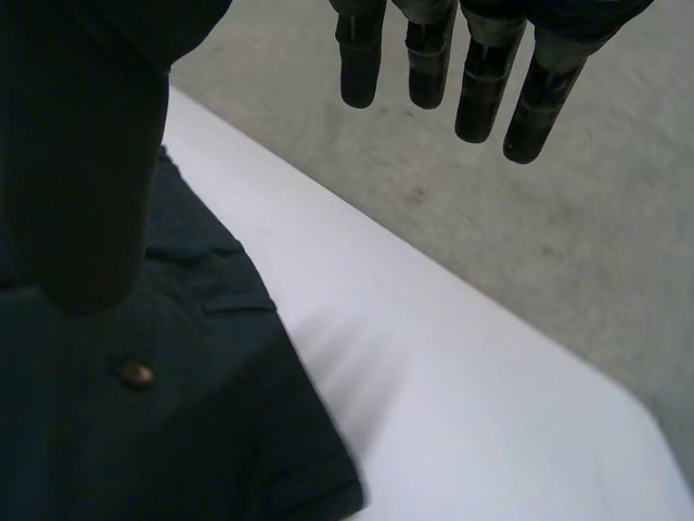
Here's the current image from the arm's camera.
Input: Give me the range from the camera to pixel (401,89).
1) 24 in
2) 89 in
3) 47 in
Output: 1
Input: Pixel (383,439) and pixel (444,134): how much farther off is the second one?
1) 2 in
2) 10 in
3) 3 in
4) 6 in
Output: 2
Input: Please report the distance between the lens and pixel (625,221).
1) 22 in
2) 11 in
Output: 1
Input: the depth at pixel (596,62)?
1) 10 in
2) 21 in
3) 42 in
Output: 2
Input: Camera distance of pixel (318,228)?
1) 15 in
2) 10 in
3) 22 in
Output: 3
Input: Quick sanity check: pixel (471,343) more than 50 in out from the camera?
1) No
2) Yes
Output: 1
